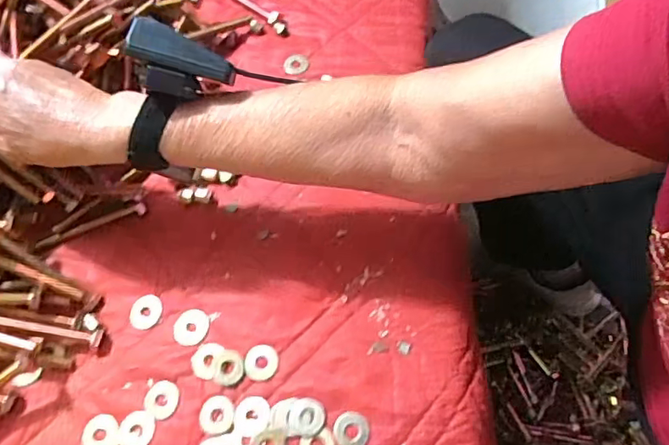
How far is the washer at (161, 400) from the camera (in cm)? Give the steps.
Endpoints: (162, 380), (162, 420)
Real size: about 2.9 cm
Size in pixels = 420 - 380 = 40 px
Focal length: about 540 px
Depth = focal length * real size / size in pixels = 540 * 2.9 / 40 = 39.1 cm
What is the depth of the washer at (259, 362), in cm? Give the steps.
Endpoints: (261, 344), (261, 381)
Real size: about 2.8 cm
Size in pixels = 381 - 344 = 37 px
Depth = focal length * real size / size in pixels = 540 * 2.8 / 37 = 40.9 cm
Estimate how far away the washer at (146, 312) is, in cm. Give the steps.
Endpoints: (147, 294), (147, 330)
Real size: about 2.9 cm
Size in pixels = 330 - 294 = 36 px
Depth = focal length * real size / size in pixels = 540 * 2.9 / 36 = 43.5 cm
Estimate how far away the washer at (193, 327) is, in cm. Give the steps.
Endpoints: (191, 309), (191, 346)
Real size: about 2.9 cm
Size in pixels = 346 - 309 = 37 px
Depth = focal length * real size / size in pixels = 540 * 2.9 / 37 = 42.3 cm
